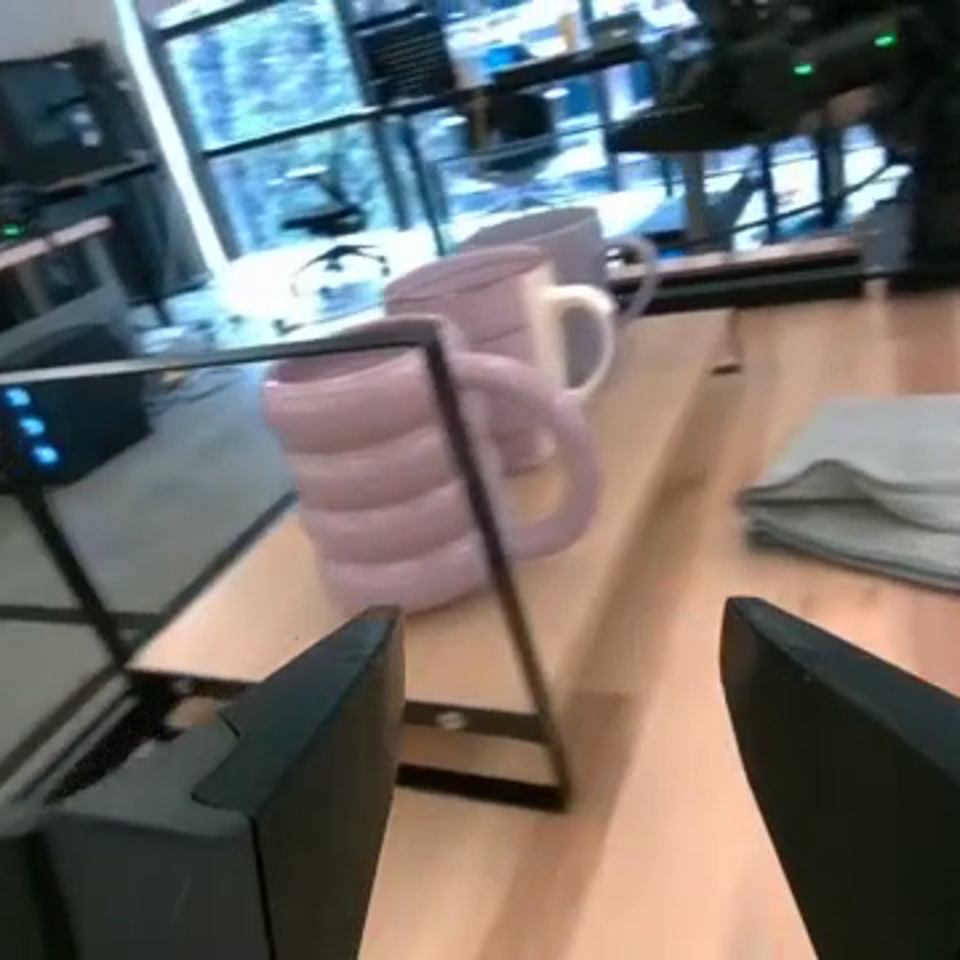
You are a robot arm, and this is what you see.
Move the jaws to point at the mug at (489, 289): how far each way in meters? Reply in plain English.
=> 0.006 m to the left and 0.005 m up, then it's aligned.
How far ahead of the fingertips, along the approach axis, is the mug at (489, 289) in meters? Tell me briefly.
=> 0.313 m or so.
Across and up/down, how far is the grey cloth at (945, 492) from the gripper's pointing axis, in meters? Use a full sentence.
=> Move the gripper 0.201 m to the right and 0.079 m down.
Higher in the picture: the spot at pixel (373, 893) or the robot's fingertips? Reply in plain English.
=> In the picture, the robot's fingertips appear higher than the spot at pixel (373, 893).
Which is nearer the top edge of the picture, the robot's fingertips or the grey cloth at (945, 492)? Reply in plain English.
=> The grey cloth at (945, 492) is nearer the top of the picture than the robot's fingertips.
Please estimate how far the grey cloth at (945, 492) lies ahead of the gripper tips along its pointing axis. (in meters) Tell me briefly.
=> About 0.270 m along the axis.
